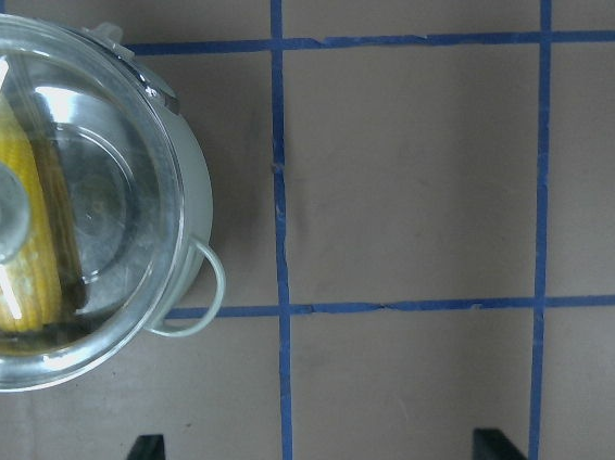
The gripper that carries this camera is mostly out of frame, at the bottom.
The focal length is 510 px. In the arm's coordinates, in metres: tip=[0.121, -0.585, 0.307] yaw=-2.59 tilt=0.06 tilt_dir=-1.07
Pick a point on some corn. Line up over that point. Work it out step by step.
Corn: pixel (23, 286)
Going straight down, the gripper lands at: (291, 307)
Error right in the image ≈ -0.197 m
Error up in the image ≈ 0.032 m
Image right, in the arm's axes = (cos(yaw), sin(yaw)) = (cos(-2.59), sin(-2.59)) = (-0.852, -0.524)
Image up, in the arm's axes = (-sin(yaw), cos(yaw)) = (0.524, -0.852)
Move = error right × image right + error up × image up = -0.197 × (-0.852, -0.524) + 0.032 × (0.524, -0.852) = (0.185, 0.076) m
Goal = tip + move = (0.121, -0.585) + (0.185, 0.076) = (0.306, -0.509) m
Length of the move = √(0.185² + 0.076²) = 0.200 m
Lined up before moving (within 0.02 m)? 0.200 ≥ 0.02, so no
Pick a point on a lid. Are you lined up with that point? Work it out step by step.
Lid: pixel (54, 183)
Going straight down, the gripper lands at: (291, 307)
Error right in the image ≈ -0.184 m
Error up in the image ≈ 0.110 m
Image right, in the arm's axes = (cos(yaw), sin(yaw)) = (cos(-2.59), sin(-2.59)) = (-0.852, -0.524)
Image up, in the arm's axes = (-sin(yaw), cos(yaw)) = (0.524, -0.852)
Move = error right × image right + error up × image up = -0.184 × (-0.852, -0.524) + 0.110 × (0.524, -0.852) = (0.214, 0.003) m
Goal = tip + move = (0.121, -0.585) + (0.214, 0.003) = (0.335, -0.582) m
Length of the move = √(0.214² + 0.003²) = 0.214 m
Lined up (within 0.02 m)? 0.214 ≥ 0.02, so no
